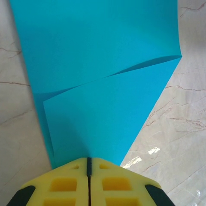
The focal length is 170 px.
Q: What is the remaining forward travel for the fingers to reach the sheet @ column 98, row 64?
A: 1.6 cm
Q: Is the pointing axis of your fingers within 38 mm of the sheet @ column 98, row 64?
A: No
